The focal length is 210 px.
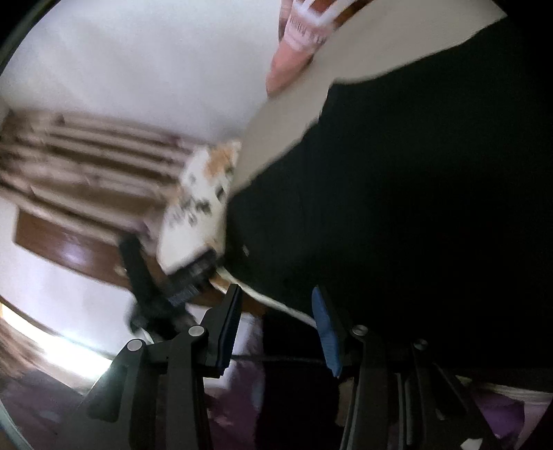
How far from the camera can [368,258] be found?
140 millimetres

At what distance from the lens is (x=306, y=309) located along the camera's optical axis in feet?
0.637

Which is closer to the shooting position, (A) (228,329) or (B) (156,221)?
(A) (228,329)

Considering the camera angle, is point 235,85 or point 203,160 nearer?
point 235,85

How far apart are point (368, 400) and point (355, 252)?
11.6cm

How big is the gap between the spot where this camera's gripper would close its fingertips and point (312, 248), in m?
0.080

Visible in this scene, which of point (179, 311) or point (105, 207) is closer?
point (179, 311)

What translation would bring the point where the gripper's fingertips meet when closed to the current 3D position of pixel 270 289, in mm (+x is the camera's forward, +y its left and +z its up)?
(128, 8, -27)

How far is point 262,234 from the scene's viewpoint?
0.295 m

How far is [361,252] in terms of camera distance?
0.146 meters

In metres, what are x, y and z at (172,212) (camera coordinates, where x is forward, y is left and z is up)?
(0.891, 0.467, 0.115)

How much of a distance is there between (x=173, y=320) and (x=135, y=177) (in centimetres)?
109.5

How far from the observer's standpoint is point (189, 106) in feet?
2.761

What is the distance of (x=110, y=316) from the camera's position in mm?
1019

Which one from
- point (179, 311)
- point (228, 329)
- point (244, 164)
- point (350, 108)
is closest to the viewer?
point (228, 329)

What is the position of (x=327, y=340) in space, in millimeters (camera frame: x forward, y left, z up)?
(87, -24, -46)

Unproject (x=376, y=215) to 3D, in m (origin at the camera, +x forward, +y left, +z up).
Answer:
(0.138, -0.070, 0.015)

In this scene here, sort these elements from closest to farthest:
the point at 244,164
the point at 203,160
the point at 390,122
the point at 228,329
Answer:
the point at 228,329 → the point at 390,122 → the point at 244,164 → the point at 203,160

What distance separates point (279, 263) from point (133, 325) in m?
0.189

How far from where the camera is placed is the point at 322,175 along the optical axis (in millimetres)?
202

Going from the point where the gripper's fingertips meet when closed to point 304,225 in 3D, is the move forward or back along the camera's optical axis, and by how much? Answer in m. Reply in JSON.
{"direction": "forward", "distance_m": 0.088}

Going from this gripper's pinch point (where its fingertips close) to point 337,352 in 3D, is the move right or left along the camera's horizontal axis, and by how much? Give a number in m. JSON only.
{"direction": "right", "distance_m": 0.023}

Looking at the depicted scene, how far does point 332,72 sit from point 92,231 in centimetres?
131.8

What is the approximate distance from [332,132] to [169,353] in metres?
0.222

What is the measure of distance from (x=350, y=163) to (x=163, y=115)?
1.174 m

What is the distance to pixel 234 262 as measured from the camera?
36.3cm

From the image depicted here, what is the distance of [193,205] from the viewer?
2.687 ft
